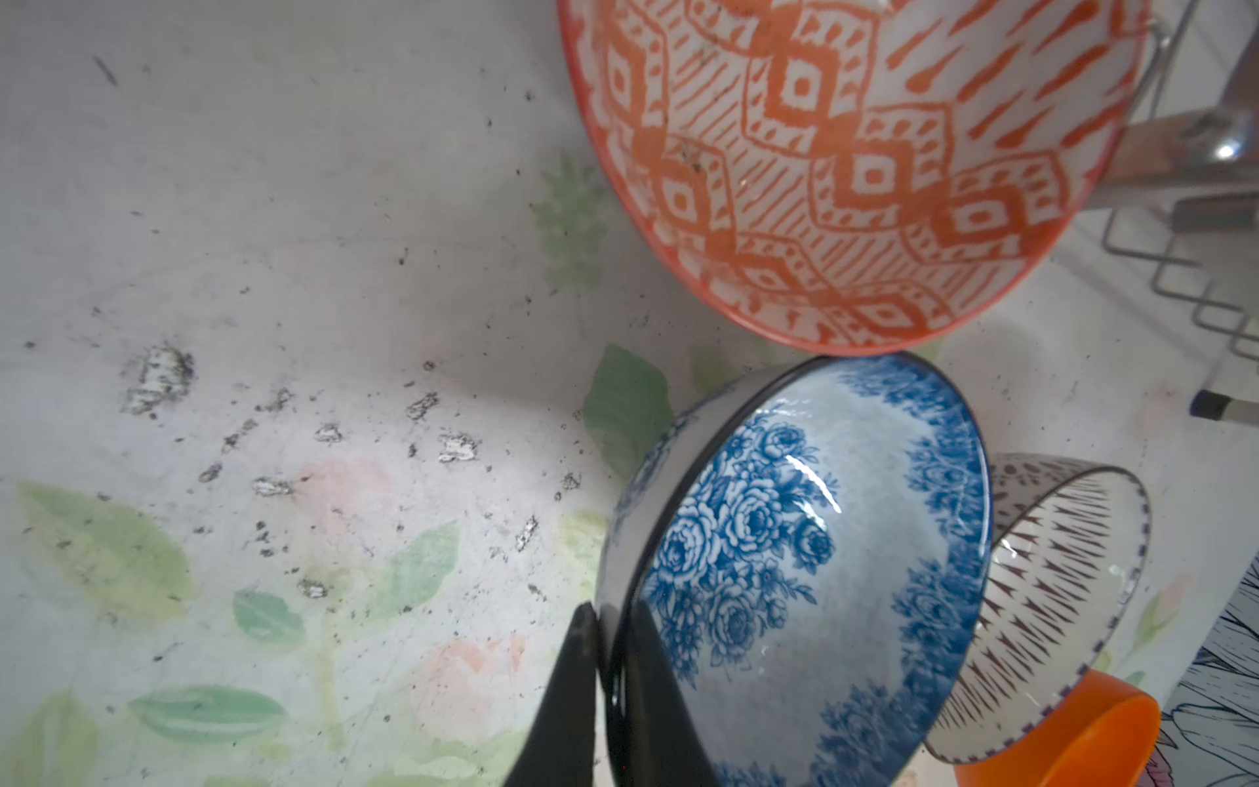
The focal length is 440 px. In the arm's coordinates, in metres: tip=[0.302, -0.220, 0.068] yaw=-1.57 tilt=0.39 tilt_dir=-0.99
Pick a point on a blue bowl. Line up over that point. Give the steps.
Blue bowl: pixel (805, 565)
Where the gripper would land: (609, 634)
Gap right in the picture ≈ 0.078 m
Gap up in the picture ≈ -0.021 m (as if seen from straight overhead; perspective puts the point's pixel above the landing spot)
Picture right, in the arm's axes = (cos(yaw), sin(yaw)) = (cos(-1.57), sin(-1.57)) = (0.001, -1.000)
Picture up, in the arm's axes = (-sin(yaw), cos(yaw)) = (1.000, 0.001)
Move = gap right × picture right + gap up × picture up = 0.078 × (0.001, -1.000) + (-0.021) × (1.000, 0.001) = (-0.021, -0.078) m
New position = tip + move = (0.302, -0.220) + (-0.021, -0.078) = (0.281, -0.298) m
Distance to move = √((-0.021)² + (-0.078)²) = 0.081 m
Lined up already (within 0.02 m)? 0.081 ≥ 0.02, so no
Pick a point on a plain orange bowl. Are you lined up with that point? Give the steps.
Plain orange bowl: pixel (1075, 744)
Where the gripper would land: (609, 634)
Gap right in the picture ≈ 0.227 m
Gap up in the picture ≈ -0.131 m
Picture right, in the arm's axes = (cos(yaw), sin(yaw)) = (cos(-1.57), sin(-1.57)) = (0.001, -1.000)
Picture up, in the arm's axes = (-sin(yaw), cos(yaw)) = (1.000, 0.001)
Move = gap right × picture right + gap up × picture up = 0.227 × (0.001, -1.000) + (-0.131) × (1.000, 0.001) = (-0.131, -0.227) m
New position = tip + move = (0.302, -0.220) + (-0.131, -0.227) = (0.171, -0.447) m
Distance to move = √((-0.131)² + (-0.227)²) = 0.262 m
Lined up (within 0.02 m)? 0.262 ≥ 0.02, so no
